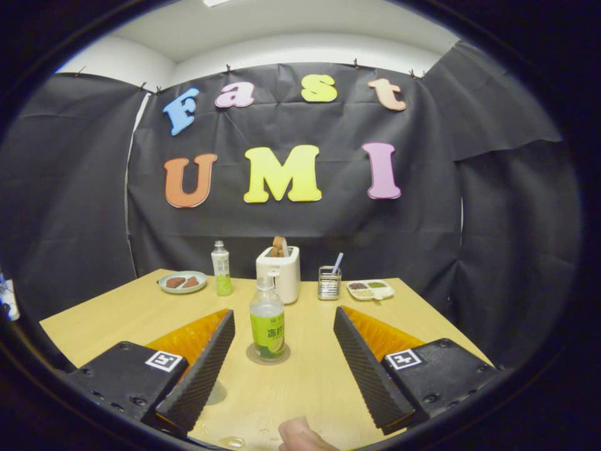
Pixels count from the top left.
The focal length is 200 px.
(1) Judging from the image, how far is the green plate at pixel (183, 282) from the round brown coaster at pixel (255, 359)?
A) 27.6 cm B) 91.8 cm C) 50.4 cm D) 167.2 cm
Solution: C
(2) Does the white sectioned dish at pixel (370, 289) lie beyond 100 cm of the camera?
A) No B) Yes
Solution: A
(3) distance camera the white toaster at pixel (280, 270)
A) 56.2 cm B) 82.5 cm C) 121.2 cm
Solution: A
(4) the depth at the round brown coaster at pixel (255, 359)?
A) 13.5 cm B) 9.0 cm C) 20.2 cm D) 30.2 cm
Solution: D
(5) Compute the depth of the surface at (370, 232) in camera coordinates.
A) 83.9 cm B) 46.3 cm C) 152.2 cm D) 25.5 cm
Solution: A
